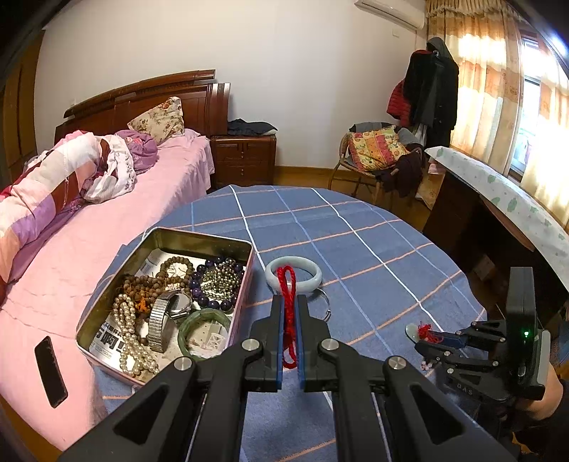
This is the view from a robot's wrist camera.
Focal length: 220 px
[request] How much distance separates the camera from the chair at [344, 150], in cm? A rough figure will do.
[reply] I'd say 146 centimetres.
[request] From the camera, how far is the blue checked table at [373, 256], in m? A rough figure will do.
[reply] Around 0.34 metres.
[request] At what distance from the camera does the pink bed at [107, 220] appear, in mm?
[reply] Looks like 580 millimetres.
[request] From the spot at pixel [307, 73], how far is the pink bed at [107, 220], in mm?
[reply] That's roughly 1990 millimetres.
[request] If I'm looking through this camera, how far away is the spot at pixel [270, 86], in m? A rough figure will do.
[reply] About 1.61 metres.
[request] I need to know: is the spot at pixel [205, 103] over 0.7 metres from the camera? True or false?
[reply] true
